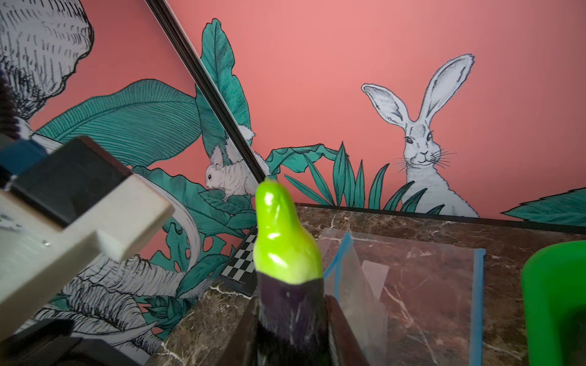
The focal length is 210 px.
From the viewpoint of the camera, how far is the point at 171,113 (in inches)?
23.14

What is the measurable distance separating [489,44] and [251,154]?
2.062ft

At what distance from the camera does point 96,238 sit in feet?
0.258

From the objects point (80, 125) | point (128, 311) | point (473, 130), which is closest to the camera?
point (473, 130)

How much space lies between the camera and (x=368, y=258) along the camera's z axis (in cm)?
44.1

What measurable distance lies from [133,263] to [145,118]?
355 millimetres

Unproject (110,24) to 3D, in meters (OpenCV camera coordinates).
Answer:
(-0.435, -0.370, 0.494)

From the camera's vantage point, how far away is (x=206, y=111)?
0.659 metres

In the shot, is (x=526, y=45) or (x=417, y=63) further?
(x=417, y=63)

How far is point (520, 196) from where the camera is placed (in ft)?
1.173

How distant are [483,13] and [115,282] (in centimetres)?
84.3

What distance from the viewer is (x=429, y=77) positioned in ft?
1.107

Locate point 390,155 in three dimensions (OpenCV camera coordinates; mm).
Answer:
(222, -67, 456)

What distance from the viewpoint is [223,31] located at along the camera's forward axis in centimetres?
51.6

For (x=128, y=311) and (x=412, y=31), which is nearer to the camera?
(x=412, y=31)

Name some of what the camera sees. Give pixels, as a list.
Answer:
- dark purple eggplant (290, 297)

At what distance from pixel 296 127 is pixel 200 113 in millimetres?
318

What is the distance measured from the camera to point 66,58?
44.3cm
